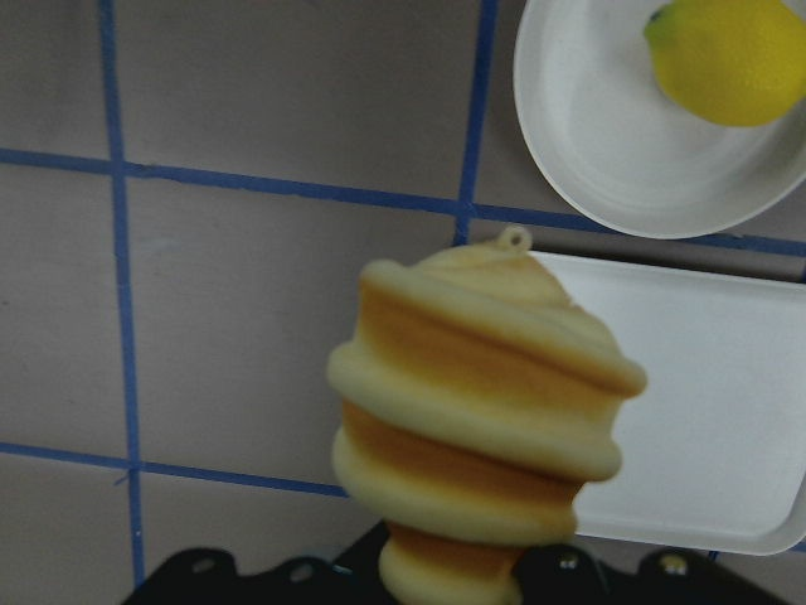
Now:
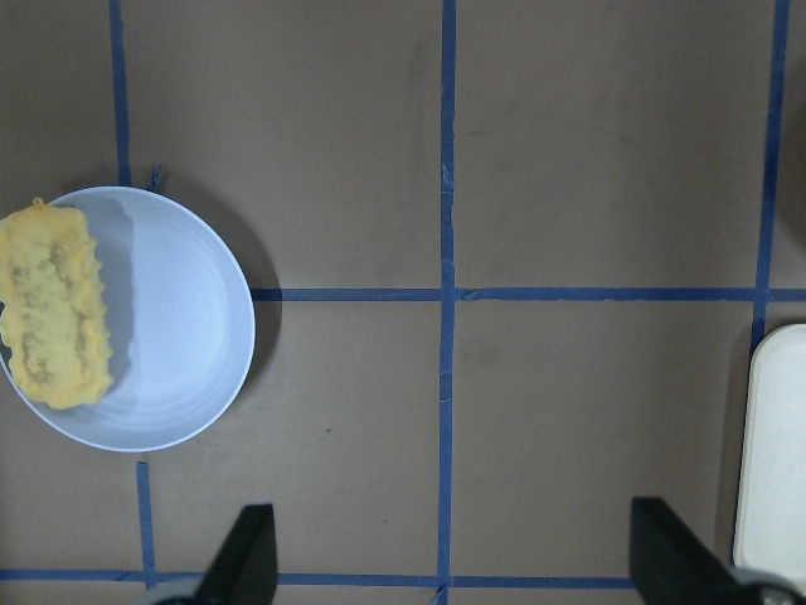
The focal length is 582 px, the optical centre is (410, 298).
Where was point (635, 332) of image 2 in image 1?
[324, 233]
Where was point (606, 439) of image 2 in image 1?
[293, 343]
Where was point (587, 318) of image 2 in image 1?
[271, 212]
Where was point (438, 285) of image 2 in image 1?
[106, 156]
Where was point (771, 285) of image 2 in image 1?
[475, 200]
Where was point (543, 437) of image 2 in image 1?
[227, 335]
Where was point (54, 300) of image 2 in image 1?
out of view
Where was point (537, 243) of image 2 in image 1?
[213, 120]
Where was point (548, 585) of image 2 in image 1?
[237, 478]
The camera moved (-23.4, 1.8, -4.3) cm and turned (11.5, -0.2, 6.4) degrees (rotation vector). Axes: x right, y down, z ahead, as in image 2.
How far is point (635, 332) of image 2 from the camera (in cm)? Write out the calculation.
Same point in image 1: (324, 233)
Lens distortion: small
With the camera's turn undone = (324, 233) rotated by (-11.5, 0.2, -6.4) degrees = (326, 360)
Disparity in x = 326 - 635 = -309 px
Pixels from centre = 326 - 410 = -84 px
Depth = (focal length · move right - pixels from centre · move ahead) / disparity = (582 · (-23.4) - (-84) · (-4.3)) / (-309) = (-13618.8 - 361.2) / (-309) = -13980 / (-309) = 45.2 cm
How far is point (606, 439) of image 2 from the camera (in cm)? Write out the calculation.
Same point in image 1: (293, 343)
Lens distortion: small
With the camera's turn undone = (293, 343) rotated by (-11.5, 0.2, -6.4) degrees = (303, 477)
Disparity in x = 303 - 606 = -303 px
Pixels from centre = 303 - 410 = -107 px
Depth = (focal length · move right - pixels from centre · move ahead) / disparity = (582 · (-23.4) - (-107) · (-4.3)) / (-303) = (-13618.8 - 460.1) / (-303) = -14078.9 / (-303) = 46.5 cm
